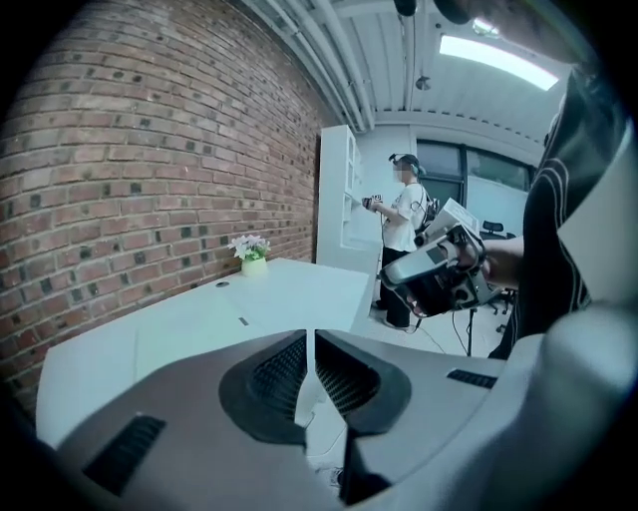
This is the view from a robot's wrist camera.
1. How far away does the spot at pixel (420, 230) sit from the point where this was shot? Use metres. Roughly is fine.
about 1.04 m
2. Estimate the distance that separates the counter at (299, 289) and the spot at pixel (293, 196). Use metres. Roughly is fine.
about 0.80 m
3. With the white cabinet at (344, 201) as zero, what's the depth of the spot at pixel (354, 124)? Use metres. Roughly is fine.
about 0.53 m
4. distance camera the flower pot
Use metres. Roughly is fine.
about 0.63 m
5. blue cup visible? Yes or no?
no
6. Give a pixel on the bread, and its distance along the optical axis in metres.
I can't find the bread in this picture.
